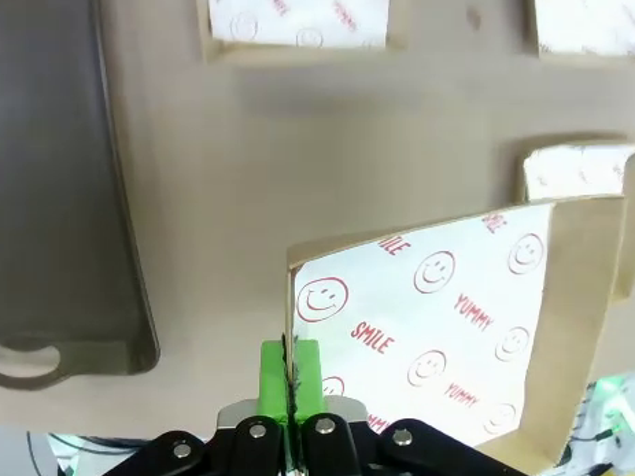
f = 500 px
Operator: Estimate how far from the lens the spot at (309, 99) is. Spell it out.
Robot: Three hundred thirty-seven millimetres.
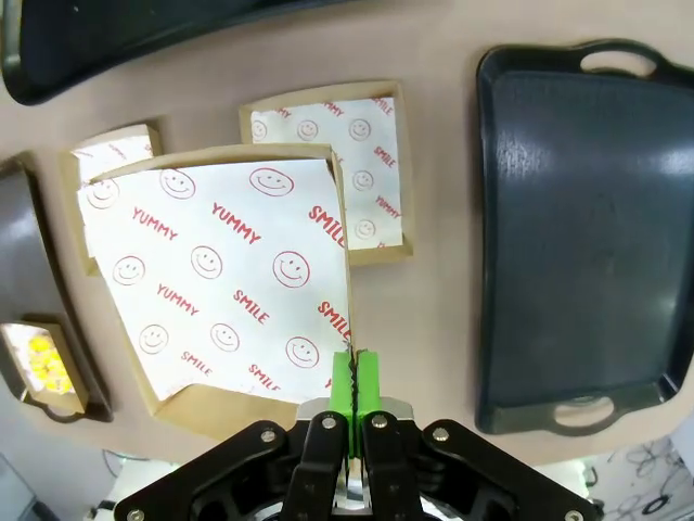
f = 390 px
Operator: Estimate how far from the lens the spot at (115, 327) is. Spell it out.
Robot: Four hundred twenty-six millimetres.
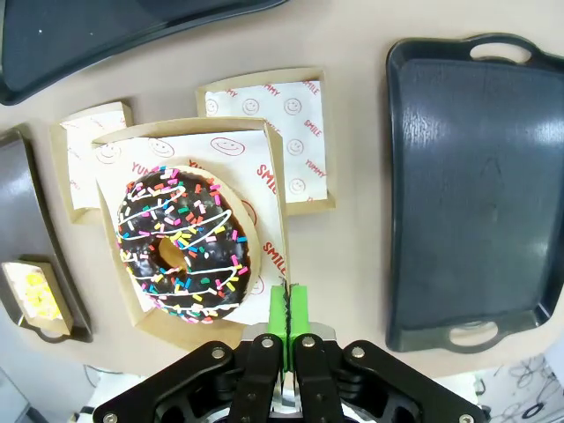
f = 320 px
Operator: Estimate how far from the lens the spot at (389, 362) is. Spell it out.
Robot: Eighty-nine millimetres.
